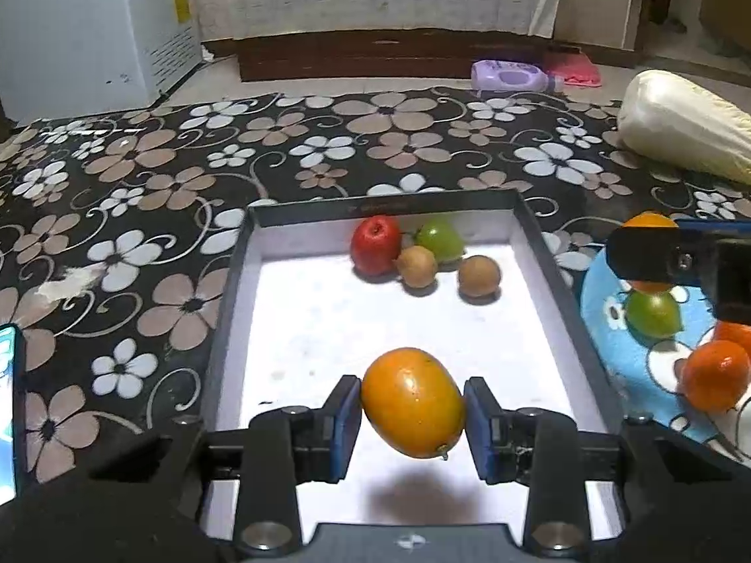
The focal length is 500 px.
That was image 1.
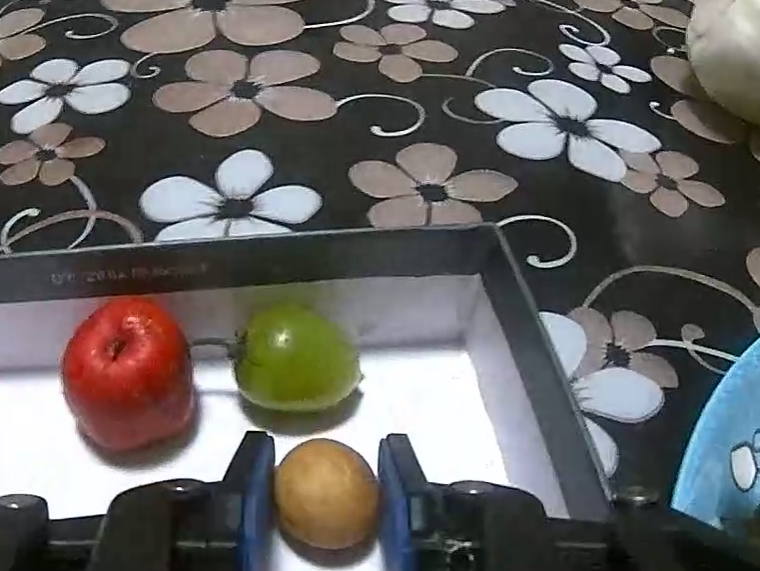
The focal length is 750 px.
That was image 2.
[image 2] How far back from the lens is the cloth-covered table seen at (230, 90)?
Approximately 11.8 inches.
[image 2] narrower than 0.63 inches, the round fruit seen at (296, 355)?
no
